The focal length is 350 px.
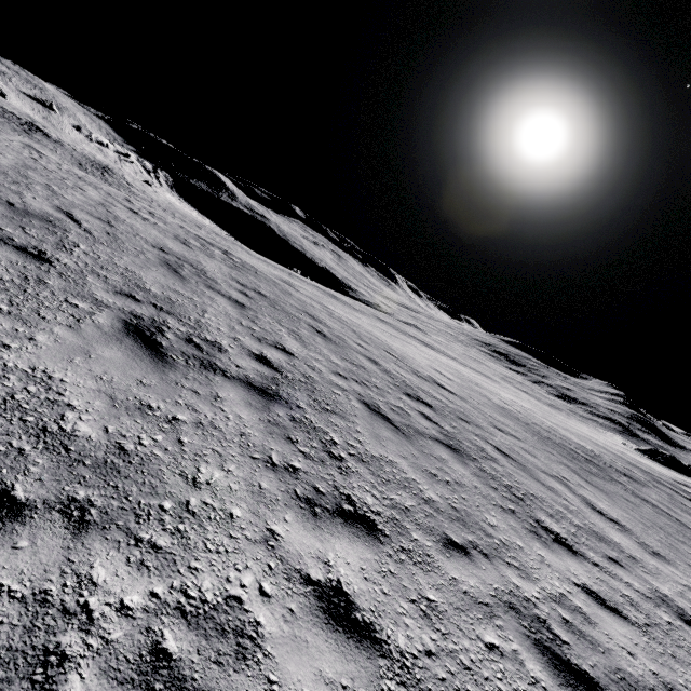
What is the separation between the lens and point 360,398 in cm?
679

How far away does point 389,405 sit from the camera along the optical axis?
7.36 metres

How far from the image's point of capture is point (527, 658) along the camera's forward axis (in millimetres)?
2975

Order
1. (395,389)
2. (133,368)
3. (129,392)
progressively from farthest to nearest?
(395,389), (133,368), (129,392)

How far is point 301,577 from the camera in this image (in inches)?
103

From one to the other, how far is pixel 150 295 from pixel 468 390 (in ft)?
41.6

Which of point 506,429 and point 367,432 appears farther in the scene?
point 506,429

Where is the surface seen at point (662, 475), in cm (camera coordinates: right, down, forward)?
(2069, 850, 2256)

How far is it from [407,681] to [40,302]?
5.15 meters

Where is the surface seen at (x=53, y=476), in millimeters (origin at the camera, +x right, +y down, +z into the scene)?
(-1980, 889, 2342)

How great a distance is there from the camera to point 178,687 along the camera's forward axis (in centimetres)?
169

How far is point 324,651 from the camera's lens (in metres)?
2.19

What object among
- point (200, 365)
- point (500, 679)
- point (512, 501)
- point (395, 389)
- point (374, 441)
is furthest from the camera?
point (395, 389)

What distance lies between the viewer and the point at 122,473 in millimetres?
2631

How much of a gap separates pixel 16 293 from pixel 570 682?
267 inches

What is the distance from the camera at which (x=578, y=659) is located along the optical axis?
3277 millimetres

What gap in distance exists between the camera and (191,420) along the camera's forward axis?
3.59 metres

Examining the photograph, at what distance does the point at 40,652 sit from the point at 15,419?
170 cm

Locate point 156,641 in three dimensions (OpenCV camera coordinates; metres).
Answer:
(-0.99, 1.55, 1.81)

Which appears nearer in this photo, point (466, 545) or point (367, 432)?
point (466, 545)

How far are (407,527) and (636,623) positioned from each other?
343cm

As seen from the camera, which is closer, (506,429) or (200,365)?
(200,365)

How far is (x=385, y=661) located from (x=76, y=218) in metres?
9.50
